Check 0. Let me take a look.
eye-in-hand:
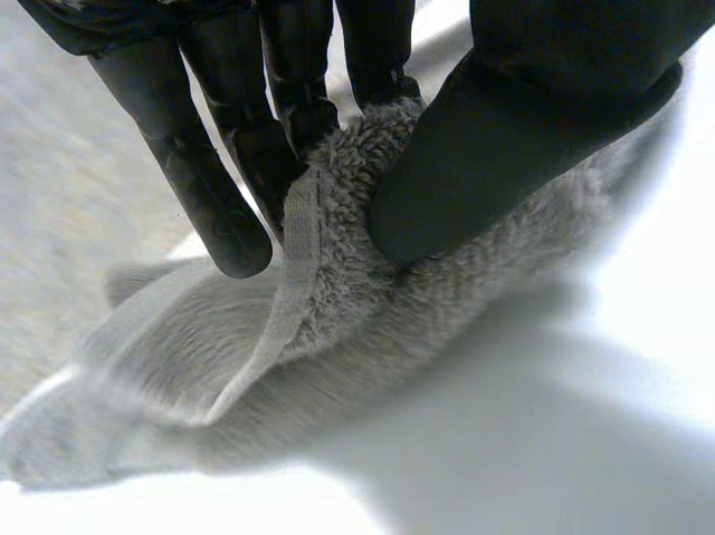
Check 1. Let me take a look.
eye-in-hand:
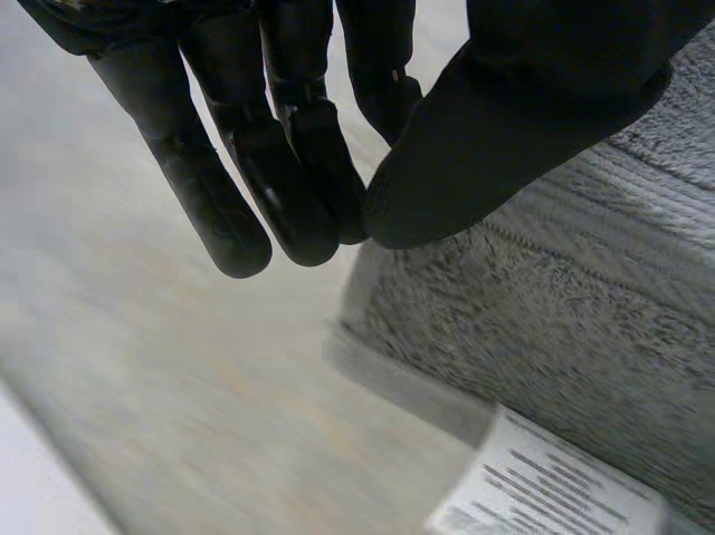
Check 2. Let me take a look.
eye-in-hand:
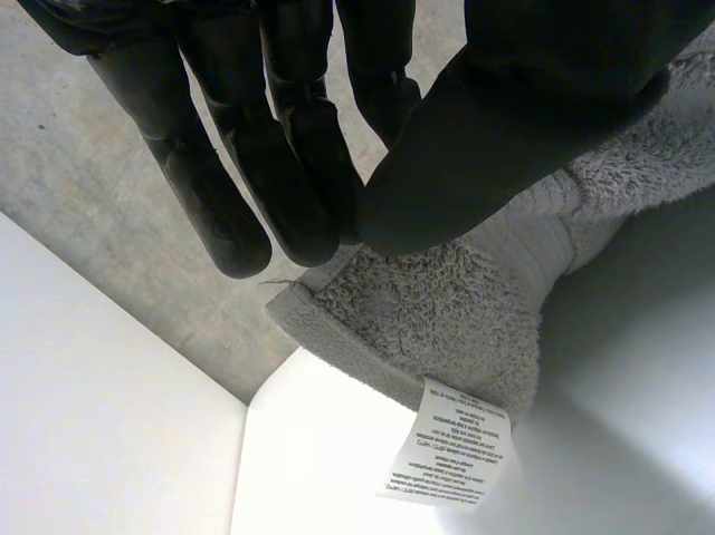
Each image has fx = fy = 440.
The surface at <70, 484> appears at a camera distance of 36.7 cm.
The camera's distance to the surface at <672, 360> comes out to 19.8 cm.
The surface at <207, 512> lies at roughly 44.7 cm from the camera.
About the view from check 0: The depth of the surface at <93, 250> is 56.5 cm.
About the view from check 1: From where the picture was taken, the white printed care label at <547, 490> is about 48.8 cm away.
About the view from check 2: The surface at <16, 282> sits 50.6 cm from the camera.
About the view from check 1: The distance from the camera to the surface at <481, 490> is 49.4 cm.
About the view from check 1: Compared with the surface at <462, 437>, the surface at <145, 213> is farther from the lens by 12.1 cm.
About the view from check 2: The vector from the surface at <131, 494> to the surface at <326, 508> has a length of 19.6 cm.
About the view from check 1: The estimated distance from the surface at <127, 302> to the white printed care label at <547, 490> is 57.9 cm.
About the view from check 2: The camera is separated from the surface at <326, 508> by 34.0 cm.
